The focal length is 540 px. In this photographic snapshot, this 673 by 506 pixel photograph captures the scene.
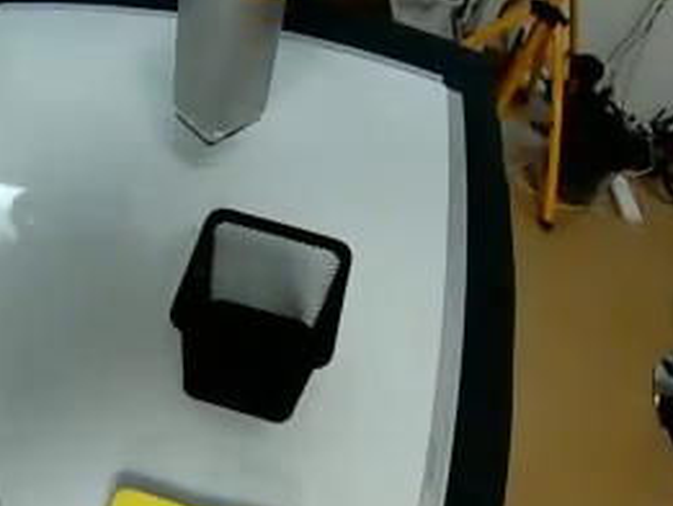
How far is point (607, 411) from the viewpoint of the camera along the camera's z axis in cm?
139.0

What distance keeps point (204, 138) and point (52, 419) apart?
20.0 cm

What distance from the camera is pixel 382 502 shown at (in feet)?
1.030

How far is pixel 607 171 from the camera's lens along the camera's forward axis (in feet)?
6.055

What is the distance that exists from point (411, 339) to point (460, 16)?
1.756 meters

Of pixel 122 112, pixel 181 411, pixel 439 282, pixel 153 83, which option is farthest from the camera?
pixel 153 83

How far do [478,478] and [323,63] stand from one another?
0.435m

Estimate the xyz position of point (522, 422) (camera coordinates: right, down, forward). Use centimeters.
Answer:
(48.9, 39.6, 129.3)

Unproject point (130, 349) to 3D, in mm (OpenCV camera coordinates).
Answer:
(-134, 60, 331)

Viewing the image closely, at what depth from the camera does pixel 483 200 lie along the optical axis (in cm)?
50.1

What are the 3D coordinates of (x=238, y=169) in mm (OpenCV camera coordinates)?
(-78, -71, 447)

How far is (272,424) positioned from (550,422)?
120.7cm

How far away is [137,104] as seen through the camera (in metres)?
0.474

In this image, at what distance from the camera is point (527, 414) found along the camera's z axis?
1311mm

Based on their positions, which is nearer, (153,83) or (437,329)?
(437,329)

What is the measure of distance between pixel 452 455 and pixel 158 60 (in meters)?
0.457

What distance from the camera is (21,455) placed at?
272 millimetres

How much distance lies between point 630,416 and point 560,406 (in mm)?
283

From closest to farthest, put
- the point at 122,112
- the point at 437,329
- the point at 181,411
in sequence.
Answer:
the point at 181,411 < the point at 437,329 < the point at 122,112

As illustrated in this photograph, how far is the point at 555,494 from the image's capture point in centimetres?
120.2

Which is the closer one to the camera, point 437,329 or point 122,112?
point 437,329

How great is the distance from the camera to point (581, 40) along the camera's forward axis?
2192 millimetres

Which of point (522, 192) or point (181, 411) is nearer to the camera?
point (181, 411)
